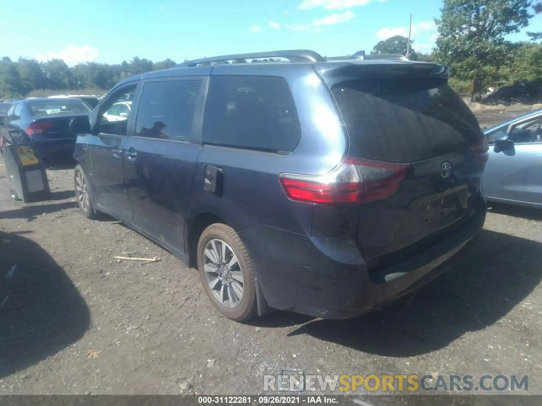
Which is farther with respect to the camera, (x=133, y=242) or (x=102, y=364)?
(x=133, y=242)

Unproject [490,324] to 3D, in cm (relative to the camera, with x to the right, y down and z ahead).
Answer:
(170, 95, 323)

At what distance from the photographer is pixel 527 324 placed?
10.6 ft

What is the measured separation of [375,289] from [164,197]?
2.10 meters

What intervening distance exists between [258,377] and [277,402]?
24 centimetres

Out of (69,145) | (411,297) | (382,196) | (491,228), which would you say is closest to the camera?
(382,196)

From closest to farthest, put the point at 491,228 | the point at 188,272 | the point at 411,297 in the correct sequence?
the point at 411,297
the point at 188,272
the point at 491,228

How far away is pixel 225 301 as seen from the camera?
3447mm

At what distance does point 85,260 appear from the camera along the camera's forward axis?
4.69m

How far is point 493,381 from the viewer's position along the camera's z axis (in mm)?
2666

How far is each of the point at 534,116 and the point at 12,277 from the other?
6413 millimetres

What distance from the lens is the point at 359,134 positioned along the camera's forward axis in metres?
2.53

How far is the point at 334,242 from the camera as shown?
2.50 metres

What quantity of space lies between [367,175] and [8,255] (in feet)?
14.5

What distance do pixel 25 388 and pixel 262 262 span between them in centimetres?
176

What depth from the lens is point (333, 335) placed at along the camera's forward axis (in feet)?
10.5

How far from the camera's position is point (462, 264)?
4.26 meters

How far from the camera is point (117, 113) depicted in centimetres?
668

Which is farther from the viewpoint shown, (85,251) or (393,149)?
(85,251)

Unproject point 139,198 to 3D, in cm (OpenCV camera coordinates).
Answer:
(-134, -5, 425)

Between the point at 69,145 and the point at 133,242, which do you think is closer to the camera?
the point at 133,242

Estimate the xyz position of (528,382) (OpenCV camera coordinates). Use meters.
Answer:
(1.63, 1.14, 2.64)

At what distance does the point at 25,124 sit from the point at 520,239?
10210mm
